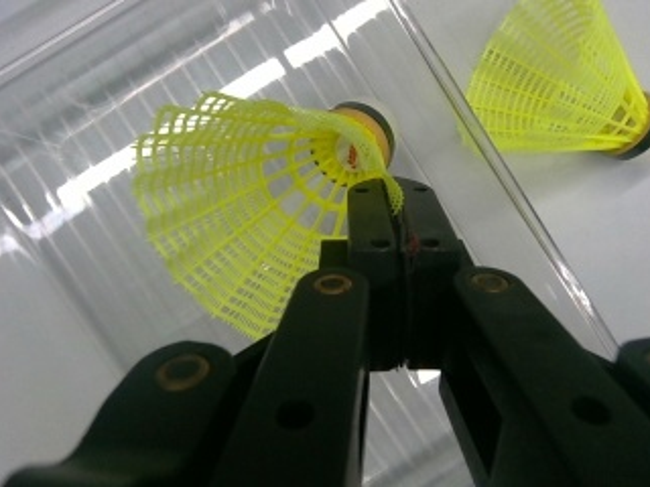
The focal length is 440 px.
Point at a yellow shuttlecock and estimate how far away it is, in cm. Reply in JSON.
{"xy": [555, 96], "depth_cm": 13.0}
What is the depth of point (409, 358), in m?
0.09
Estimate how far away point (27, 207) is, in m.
0.17
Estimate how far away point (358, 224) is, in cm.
9.6
